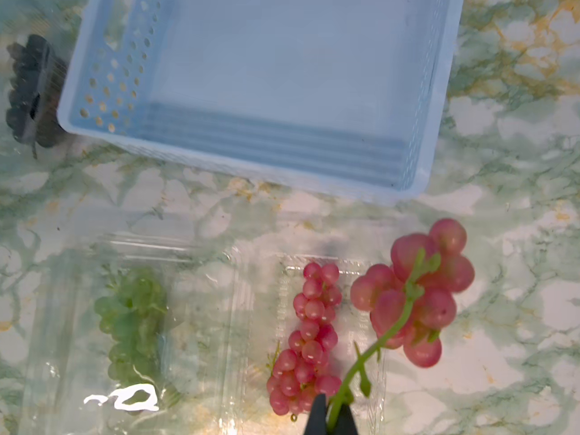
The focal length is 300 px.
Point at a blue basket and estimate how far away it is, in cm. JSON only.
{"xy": [281, 80], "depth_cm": 34.8}
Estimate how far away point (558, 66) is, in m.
0.322
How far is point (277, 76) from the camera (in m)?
0.349
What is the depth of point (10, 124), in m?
0.315
